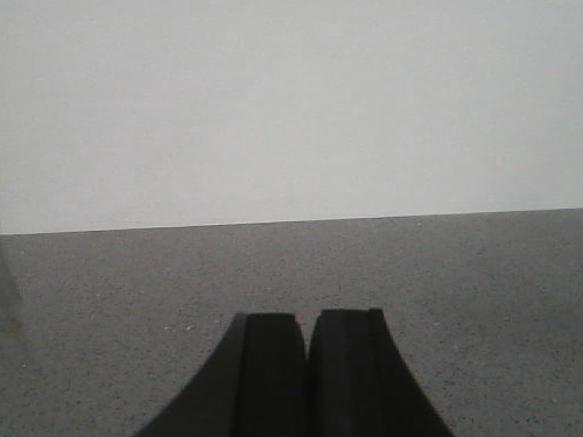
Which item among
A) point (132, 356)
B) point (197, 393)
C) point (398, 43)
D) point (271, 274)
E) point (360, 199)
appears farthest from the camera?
point (360, 199)

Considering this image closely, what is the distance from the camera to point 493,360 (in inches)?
15.05

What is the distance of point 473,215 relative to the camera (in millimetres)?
691

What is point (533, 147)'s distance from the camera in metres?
0.678

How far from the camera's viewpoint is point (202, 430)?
0.252ft

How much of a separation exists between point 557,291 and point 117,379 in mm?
351

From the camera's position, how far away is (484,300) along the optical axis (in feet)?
1.539

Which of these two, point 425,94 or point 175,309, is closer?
point 175,309

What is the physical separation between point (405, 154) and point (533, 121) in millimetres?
153

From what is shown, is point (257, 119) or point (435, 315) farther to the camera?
point (257, 119)

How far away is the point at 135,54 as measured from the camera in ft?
2.122

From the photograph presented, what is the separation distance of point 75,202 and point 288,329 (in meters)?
0.642

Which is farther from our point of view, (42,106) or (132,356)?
(42,106)

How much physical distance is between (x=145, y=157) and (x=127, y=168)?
0.97 inches

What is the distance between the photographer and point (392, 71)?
0.653 meters

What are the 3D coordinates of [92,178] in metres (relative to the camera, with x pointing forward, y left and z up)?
(0.687, 0.233, 0.047)

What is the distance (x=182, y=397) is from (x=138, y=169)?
0.626m

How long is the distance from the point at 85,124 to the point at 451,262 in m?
0.433

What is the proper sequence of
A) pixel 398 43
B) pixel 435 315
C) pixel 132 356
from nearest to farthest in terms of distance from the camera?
1. pixel 132 356
2. pixel 435 315
3. pixel 398 43

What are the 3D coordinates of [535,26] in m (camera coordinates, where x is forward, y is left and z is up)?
(0.639, -0.273, 0.216)

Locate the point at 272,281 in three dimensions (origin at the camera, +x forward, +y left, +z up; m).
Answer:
(0.531, 0.017, -0.058)

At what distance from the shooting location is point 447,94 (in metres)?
0.660

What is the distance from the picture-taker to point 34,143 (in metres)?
0.675
